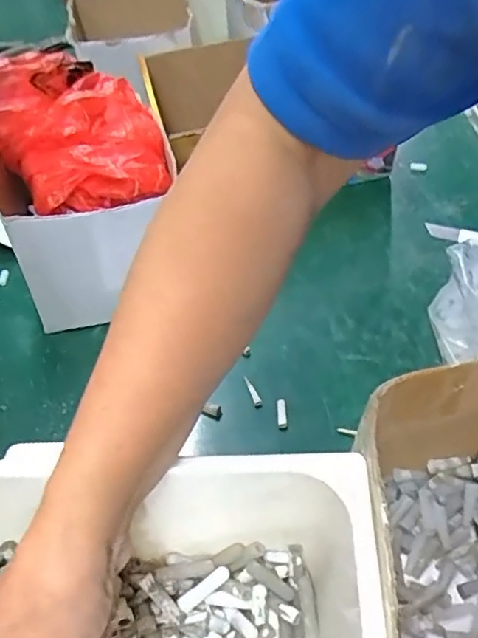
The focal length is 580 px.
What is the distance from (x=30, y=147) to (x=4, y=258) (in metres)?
0.144

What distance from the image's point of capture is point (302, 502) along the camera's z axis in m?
0.297

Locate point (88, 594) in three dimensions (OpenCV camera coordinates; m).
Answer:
(-0.063, 0.115, 0.236)

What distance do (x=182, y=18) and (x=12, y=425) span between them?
0.588 m

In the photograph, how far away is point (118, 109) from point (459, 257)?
11.37 inches

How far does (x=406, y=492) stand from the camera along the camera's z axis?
0.358m

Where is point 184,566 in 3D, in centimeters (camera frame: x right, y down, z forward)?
(-3.2, 14.4, 33.1)

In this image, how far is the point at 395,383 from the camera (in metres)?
0.297

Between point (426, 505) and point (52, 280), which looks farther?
point (52, 280)

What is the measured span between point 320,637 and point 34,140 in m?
0.401

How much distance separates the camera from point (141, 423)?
0.248 m

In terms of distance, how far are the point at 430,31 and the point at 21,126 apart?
33.8cm

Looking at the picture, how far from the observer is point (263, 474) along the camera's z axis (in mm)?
283

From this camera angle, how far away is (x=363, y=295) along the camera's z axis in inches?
20.13

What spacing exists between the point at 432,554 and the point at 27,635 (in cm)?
23.2

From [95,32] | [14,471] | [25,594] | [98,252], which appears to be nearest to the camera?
[25,594]

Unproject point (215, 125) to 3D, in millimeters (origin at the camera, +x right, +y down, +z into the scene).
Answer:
(-10, -87, 270)

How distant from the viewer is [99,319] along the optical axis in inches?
19.61

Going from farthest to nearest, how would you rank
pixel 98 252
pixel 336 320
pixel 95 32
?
pixel 95 32 > pixel 336 320 > pixel 98 252

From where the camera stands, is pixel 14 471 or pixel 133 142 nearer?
pixel 14 471

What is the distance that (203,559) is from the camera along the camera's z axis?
334 millimetres

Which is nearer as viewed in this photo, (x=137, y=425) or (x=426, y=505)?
(x=137, y=425)

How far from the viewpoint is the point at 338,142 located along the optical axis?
25.9cm
